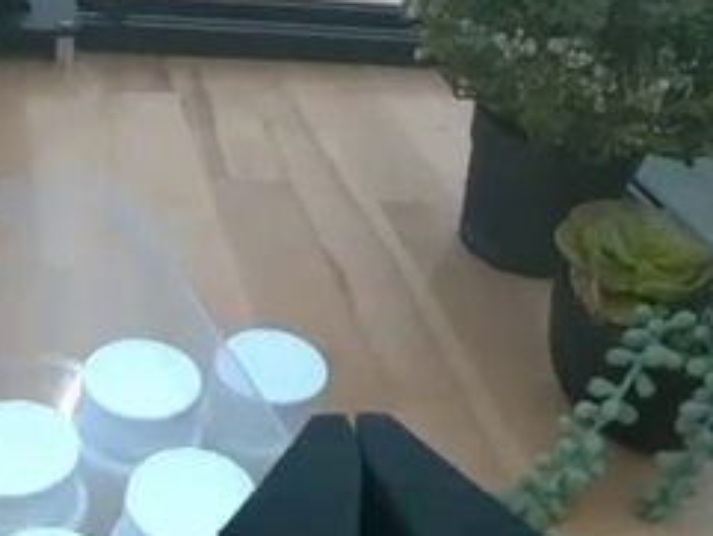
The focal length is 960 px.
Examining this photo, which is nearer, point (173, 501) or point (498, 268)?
point (173, 501)

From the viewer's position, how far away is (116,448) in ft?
0.86

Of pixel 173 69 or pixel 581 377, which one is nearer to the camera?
pixel 581 377

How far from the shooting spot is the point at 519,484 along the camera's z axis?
0.38 m

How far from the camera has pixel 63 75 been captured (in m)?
0.61

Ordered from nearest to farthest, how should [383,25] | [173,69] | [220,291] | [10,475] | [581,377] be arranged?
1. [10,475]
2. [581,377]
3. [220,291]
4. [173,69]
5. [383,25]

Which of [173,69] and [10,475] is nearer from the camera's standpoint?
[10,475]

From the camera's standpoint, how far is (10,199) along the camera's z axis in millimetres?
341

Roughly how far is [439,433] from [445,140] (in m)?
0.28

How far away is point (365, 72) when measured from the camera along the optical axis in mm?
714

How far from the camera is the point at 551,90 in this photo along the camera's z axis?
1.339 feet

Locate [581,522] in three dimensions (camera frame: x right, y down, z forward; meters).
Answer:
(0.085, 0.098, 0.374)

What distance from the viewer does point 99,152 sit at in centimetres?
53.8

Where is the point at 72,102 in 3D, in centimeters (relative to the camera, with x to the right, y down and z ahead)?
(-17.6, -10.2, 58.4)

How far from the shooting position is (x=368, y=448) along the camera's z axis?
9.3 centimetres

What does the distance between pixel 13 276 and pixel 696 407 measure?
0.853 ft

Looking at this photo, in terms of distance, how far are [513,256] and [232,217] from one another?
0.484 ft

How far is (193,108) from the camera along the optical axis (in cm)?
60.8

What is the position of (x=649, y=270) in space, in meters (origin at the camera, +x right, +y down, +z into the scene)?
(0.115, 0.002, 0.395)

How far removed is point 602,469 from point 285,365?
14.3cm

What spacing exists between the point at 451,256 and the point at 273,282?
10.5cm

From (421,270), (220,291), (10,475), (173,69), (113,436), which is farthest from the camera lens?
(173,69)

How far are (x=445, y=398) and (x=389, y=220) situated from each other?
0.14 m
